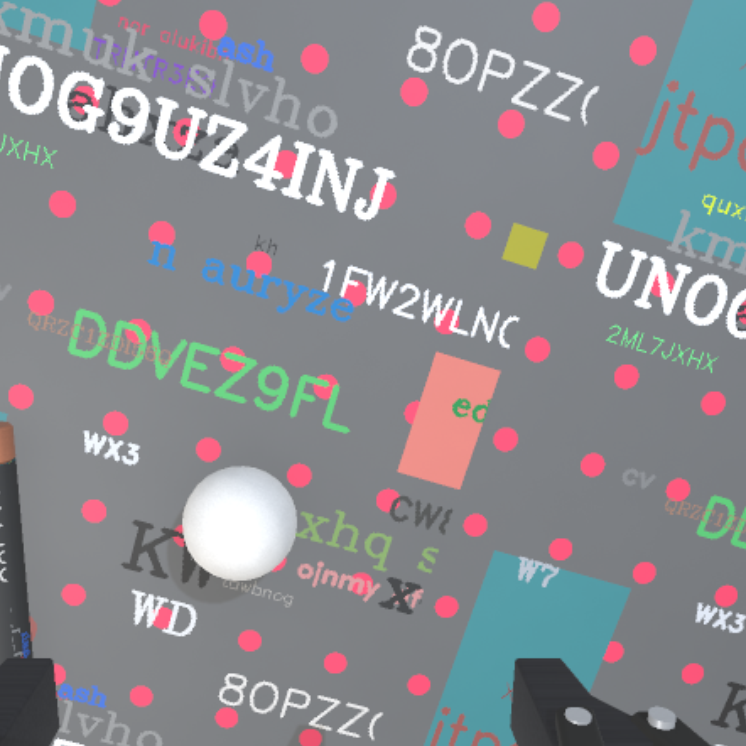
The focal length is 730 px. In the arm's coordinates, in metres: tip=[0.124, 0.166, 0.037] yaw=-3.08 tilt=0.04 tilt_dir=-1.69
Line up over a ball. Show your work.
Ball: at (240, 524)
Spot straight below the gripper: (301, 509)
Gap right in the image ≈ -0.019 m
Gap up in the image ≈ 0.008 m (measured parallel to the ground, though from here the point appears below the landing spot)
Image right, in the arm's axes = (cos(yaw), sin(yaw)) = (cos(-3.08), sin(-3.08)) = (-0.998, -0.062)
Image up, in the arm's axes = (-sin(yaw), cos(yaw)) = (0.062, -0.998)
Move = gap right · image right + gap up · image up = -0.019 · (-0.998, -0.062) + 0.008 · (0.062, -0.998) = (0.019, -0.007) m
Goal = tip + move = (0.124, 0.166) + (0.019, -0.007) = (0.143, 0.159) m
Length of the move = √(0.019² + (-0.007)²) = 0.02025 m
Lined up already (within 0.02 m)? 0.02025 ≥ 0.02, so no
